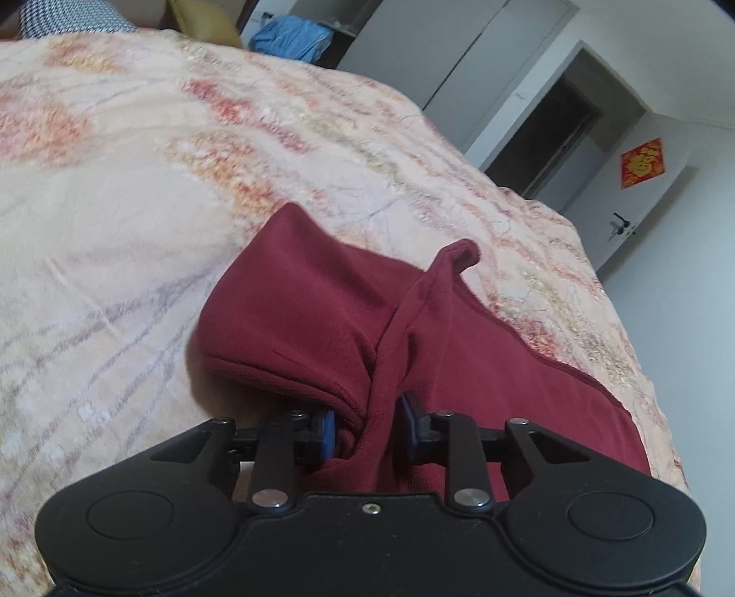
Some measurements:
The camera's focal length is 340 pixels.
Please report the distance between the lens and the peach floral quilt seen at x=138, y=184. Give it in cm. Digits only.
18.2
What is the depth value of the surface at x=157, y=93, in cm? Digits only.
29.8
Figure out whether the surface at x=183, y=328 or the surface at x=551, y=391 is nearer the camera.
surface at x=183, y=328
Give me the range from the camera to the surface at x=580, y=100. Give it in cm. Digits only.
290.5
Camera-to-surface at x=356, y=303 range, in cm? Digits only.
17.8
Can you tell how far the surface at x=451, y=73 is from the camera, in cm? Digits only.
213.3
